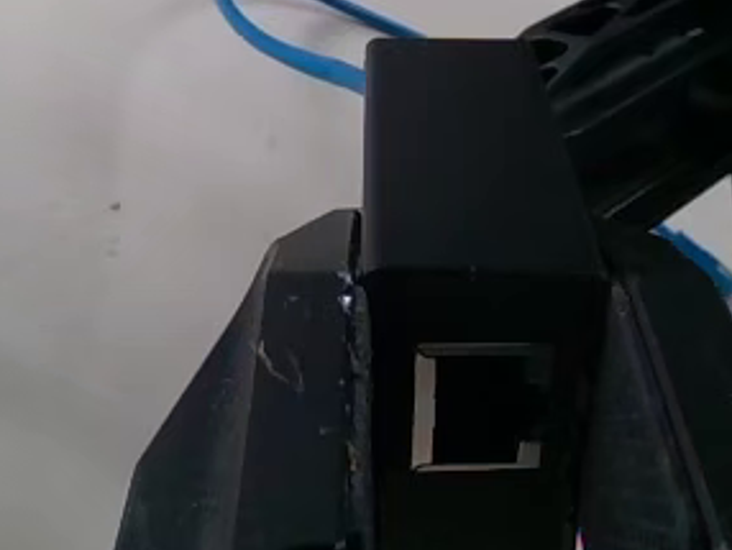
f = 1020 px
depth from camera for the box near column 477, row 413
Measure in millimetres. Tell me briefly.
From the lens, the box near column 477, row 413 is about 84 millimetres away.
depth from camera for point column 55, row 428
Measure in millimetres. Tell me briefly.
From the lens, point column 55, row 428 is about 201 millimetres away.
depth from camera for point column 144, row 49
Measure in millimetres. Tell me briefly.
From the lens, point column 144, row 49 is about 289 millimetres away.
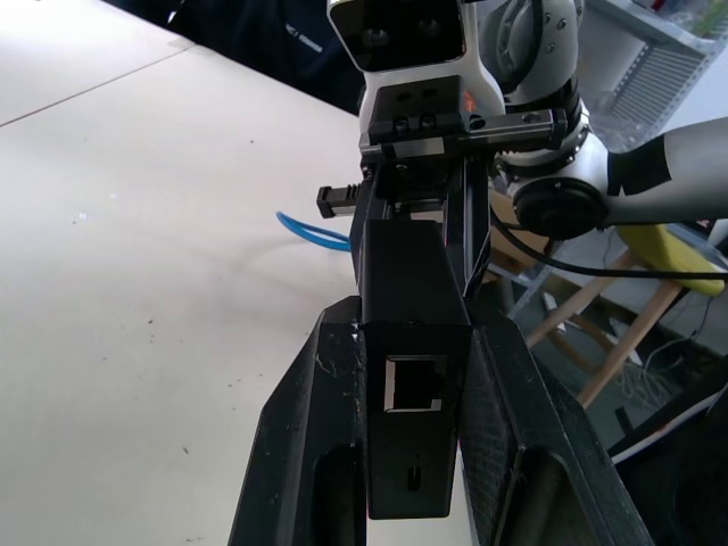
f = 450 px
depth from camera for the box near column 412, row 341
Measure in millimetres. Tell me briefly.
From the lens, the box near column 412, row 341 is about 77 millimetres away.
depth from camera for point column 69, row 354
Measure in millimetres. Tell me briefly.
From the lens, point column 69, row 354 is about 223 millimetres away.
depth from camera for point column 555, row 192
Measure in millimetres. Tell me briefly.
From the lens, point column 555, row 192 is about 301 millimetres away.
